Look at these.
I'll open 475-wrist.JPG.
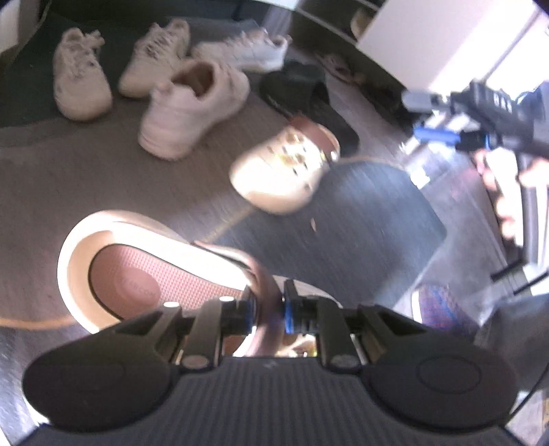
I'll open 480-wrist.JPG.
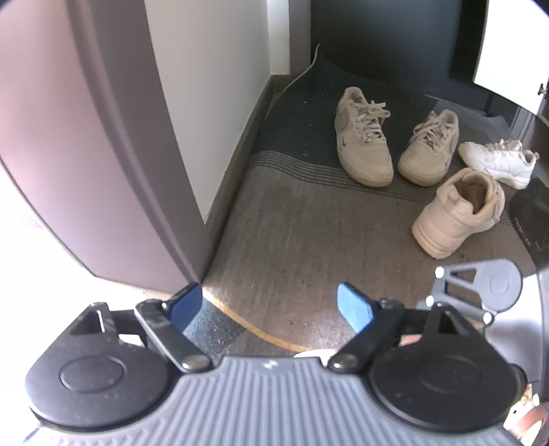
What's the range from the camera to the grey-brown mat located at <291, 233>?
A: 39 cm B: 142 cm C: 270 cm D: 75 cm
A
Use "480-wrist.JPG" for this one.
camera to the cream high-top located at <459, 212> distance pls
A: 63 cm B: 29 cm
B
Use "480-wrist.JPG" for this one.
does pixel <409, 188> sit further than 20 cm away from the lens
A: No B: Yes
B
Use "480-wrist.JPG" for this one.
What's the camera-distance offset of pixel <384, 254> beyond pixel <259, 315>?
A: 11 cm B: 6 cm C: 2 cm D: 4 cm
B
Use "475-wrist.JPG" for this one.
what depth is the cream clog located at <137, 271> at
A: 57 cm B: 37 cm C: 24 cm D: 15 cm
D
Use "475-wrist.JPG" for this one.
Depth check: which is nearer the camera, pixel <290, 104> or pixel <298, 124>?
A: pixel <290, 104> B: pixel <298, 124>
B
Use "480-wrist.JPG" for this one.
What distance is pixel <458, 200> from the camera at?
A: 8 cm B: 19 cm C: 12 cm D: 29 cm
D
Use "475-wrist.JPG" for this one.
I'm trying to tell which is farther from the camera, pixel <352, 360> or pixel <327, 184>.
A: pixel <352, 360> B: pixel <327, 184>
B
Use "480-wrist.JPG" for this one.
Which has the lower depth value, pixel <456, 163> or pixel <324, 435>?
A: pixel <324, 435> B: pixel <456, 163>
A
